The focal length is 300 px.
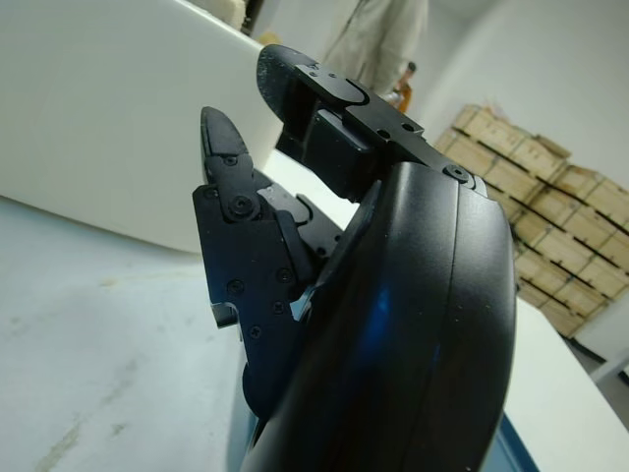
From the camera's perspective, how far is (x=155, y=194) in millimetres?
207

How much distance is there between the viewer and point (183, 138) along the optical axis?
7.47 inches

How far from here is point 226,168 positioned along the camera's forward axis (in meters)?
0.09

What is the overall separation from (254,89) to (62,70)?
10.4cm

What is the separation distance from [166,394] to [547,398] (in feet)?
1.44

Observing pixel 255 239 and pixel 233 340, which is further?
pixel 233 340

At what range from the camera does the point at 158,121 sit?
0.18m

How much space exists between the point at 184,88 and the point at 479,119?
151.65 inches

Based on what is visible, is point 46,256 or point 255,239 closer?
point 255,239

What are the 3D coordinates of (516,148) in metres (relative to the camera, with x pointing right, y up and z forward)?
(2.286, 0.879, 3.152)

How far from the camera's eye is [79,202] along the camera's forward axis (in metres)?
0.20

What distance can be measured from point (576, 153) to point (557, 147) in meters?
0.18

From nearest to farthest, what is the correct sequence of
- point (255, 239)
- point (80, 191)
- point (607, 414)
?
point (255, 239), point (80, 191), point (607, 414)

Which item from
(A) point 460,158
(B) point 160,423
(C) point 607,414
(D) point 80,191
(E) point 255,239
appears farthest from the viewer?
(A) point 460,158

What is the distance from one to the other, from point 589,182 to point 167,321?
142.65 inches

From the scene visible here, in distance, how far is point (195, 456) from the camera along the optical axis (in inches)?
5.42

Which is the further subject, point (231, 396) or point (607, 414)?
point (607, 414)

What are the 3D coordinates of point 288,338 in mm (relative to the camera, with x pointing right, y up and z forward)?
(-4, -25, 68)

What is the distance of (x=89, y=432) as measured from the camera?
125mm

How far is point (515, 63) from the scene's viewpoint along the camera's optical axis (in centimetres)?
296.8

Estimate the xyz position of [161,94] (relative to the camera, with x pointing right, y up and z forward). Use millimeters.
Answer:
(-84, 80, 174)

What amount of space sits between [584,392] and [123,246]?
2.009 ft

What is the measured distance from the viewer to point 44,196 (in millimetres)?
193
